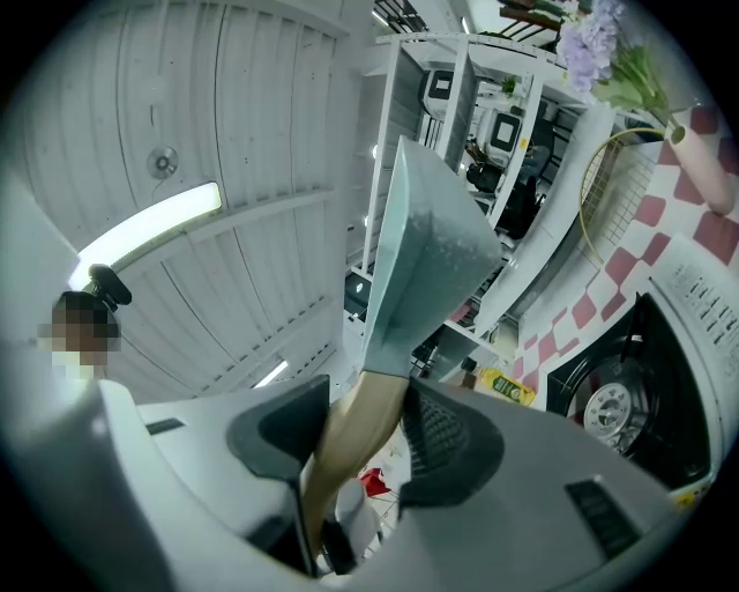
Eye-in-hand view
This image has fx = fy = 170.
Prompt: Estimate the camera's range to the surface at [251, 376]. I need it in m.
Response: 2.346 meters, roughly.

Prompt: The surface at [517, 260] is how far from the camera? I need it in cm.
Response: I'd estimate 114.9 centimeters.

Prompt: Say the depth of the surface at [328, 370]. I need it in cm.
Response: The surface at [328, 370] sits about 405.7 centimeters away.

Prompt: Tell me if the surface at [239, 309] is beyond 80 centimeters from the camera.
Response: yes

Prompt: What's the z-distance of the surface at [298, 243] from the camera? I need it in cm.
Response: I'd estimate 216.7 centimeters.

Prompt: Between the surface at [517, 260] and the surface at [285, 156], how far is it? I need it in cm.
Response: Best guess: 236.7 centimeters.

